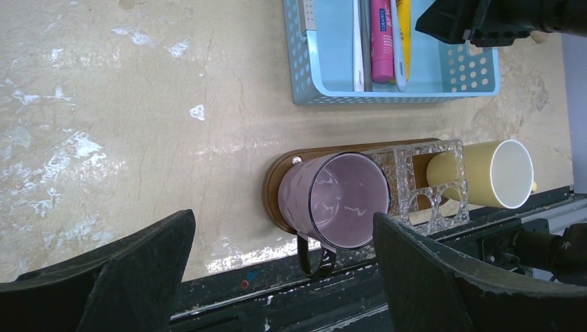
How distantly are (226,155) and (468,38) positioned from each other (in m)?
0.28

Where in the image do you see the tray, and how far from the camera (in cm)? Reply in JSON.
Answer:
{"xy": [272, 194], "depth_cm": 32.9}

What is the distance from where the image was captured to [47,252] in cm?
26.9

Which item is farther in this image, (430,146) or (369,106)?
(369,106)

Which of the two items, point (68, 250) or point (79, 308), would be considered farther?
point (68, 250)

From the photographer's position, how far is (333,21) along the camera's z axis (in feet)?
1.30

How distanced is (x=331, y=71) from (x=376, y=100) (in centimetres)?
7.2

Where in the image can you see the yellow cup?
(498, 173)

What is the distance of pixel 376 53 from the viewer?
399 mm

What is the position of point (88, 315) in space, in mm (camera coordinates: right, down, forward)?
(-51, 36, 72)

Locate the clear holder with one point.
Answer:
[429,182]

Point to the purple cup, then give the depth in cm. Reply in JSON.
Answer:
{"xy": [342, 200], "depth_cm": 34.4}

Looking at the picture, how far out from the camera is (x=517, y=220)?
1.811 feet

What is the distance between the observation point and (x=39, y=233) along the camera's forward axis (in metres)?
0.27

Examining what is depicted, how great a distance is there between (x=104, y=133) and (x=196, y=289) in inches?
7.38

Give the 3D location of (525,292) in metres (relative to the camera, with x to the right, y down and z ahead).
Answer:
(0.040, 0.022, 0.051)

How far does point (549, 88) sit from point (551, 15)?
0.50m

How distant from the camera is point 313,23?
0.29 metres

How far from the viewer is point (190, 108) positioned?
1.059 feet

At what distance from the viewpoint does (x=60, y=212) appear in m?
0.27

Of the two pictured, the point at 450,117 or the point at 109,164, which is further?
the point at 450,117
